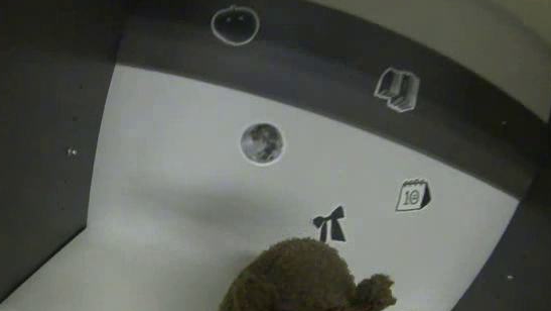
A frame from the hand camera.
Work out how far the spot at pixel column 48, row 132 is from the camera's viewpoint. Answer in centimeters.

19.6 centimeters

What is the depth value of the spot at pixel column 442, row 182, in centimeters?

30.6 centimeters

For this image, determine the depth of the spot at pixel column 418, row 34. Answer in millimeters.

262 millimeters

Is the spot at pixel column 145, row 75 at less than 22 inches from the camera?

Yes

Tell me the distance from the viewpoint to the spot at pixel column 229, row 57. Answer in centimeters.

26.3 centimeters

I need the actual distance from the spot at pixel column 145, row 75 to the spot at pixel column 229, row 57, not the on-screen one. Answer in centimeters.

7.6 centimeters

